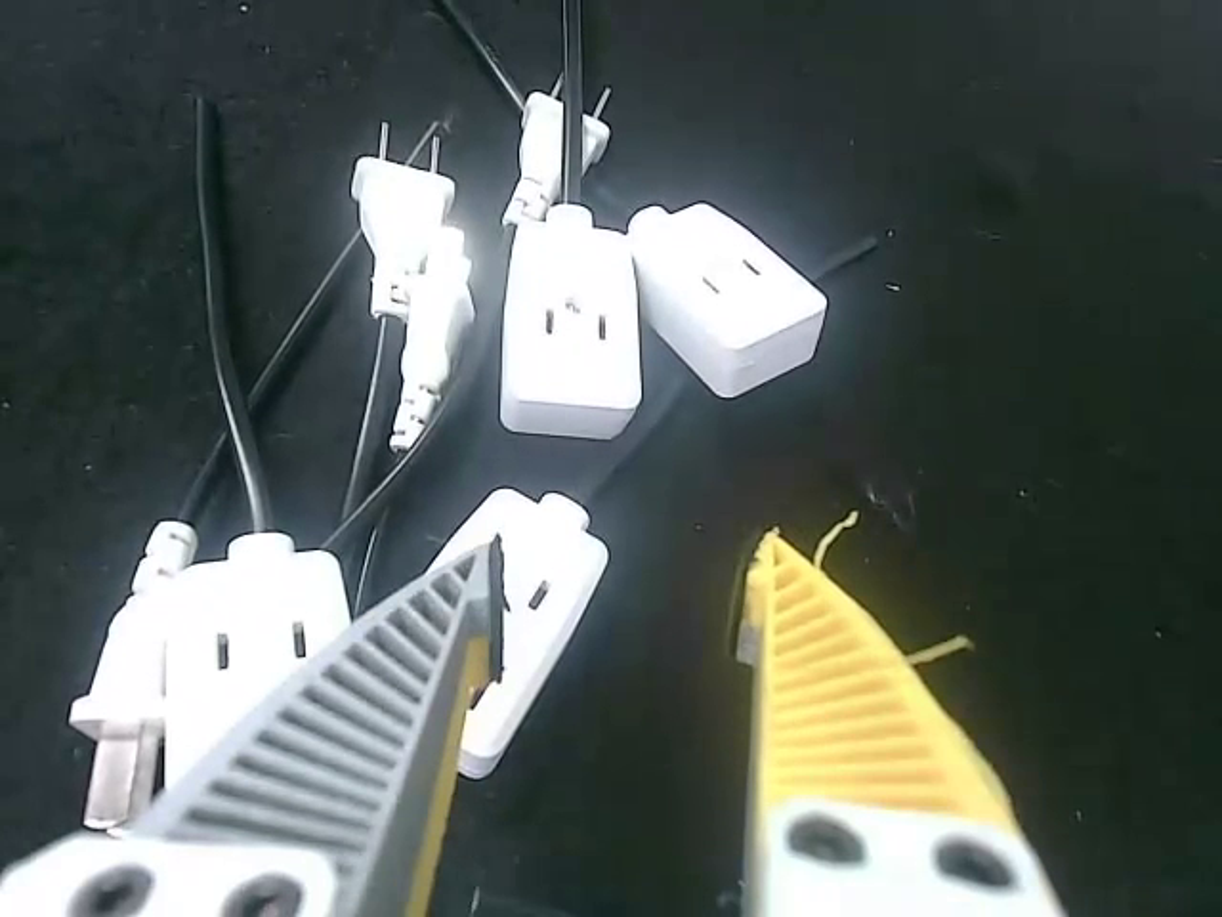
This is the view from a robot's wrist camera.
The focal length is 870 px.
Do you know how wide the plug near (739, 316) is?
Roughly 35 mm.
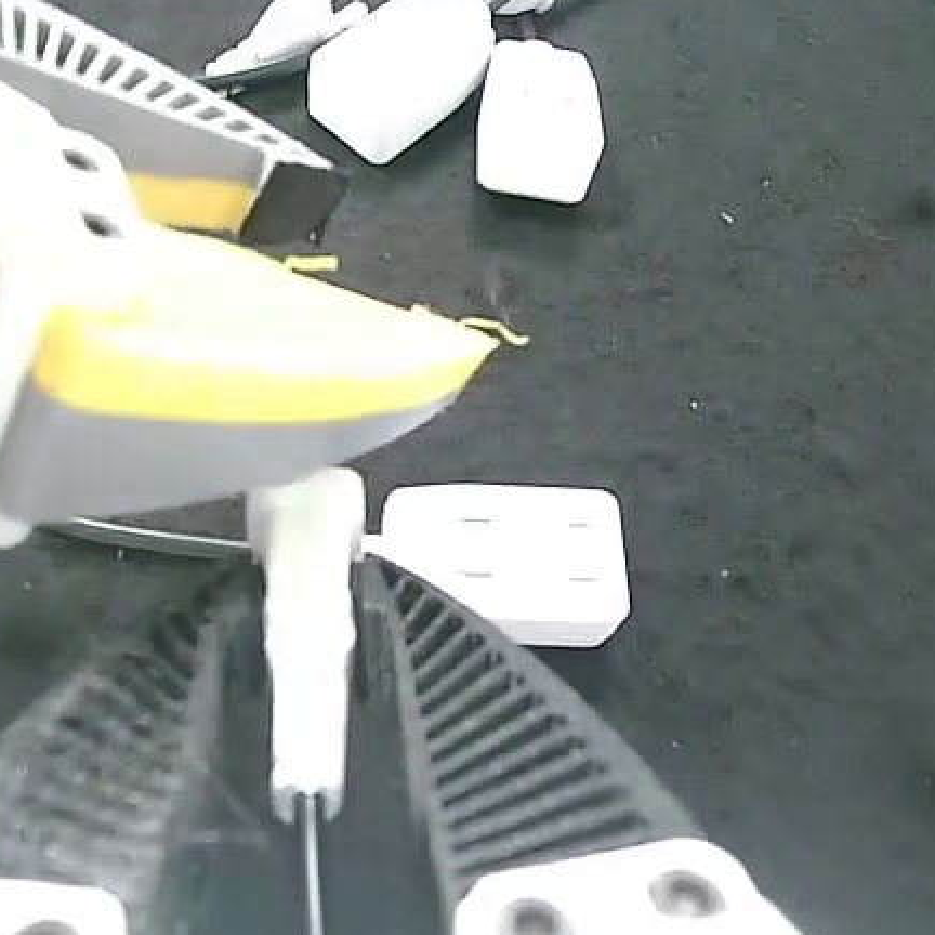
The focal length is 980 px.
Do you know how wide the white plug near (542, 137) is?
Roughly 33 mm.
